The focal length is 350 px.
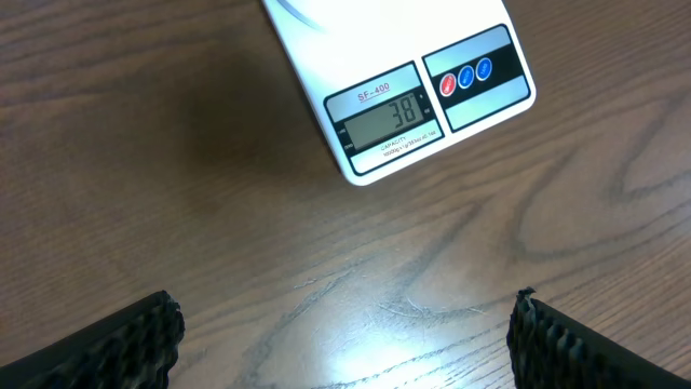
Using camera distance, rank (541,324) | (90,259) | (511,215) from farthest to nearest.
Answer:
(511,215) > (90,259) > (541,324)

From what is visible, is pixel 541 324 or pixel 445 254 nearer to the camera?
pixel 541 324

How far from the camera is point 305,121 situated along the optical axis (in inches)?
9.57

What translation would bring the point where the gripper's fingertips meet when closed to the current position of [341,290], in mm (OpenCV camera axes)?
(-4, 31, 143)

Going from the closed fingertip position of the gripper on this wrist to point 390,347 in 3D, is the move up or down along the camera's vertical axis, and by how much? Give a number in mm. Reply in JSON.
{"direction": "down", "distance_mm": 71}

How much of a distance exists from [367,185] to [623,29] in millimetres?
245

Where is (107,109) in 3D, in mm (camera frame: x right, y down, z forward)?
(-158, -56, 228)

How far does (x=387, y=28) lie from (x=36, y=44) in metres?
0.229

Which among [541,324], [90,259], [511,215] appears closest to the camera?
[541,324]

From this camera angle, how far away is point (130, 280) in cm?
22.3

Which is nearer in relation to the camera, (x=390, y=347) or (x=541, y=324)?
(x=541, y=324)

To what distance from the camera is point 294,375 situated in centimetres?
23.1

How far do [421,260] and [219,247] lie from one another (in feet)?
0.452

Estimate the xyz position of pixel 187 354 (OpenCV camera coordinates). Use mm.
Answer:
(-104, 103, 224)

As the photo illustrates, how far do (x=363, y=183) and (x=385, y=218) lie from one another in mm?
33

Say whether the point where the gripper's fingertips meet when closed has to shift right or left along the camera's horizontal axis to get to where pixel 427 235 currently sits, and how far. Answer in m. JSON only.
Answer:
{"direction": "right", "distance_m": 0.056}

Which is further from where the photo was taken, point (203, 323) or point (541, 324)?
point (203, 323)

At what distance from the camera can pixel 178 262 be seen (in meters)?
0.227

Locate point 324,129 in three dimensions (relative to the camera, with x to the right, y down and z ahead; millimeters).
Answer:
(-15, -42, 225)

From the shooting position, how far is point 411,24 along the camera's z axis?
233mm

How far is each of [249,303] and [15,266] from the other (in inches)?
5.72

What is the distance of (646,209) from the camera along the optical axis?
0.888 ft

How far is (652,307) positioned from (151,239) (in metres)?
0.368

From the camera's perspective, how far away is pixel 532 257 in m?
0.257

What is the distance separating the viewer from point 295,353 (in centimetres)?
23.2

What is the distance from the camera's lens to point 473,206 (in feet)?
0.832

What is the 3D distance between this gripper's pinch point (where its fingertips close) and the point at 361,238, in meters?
0.148
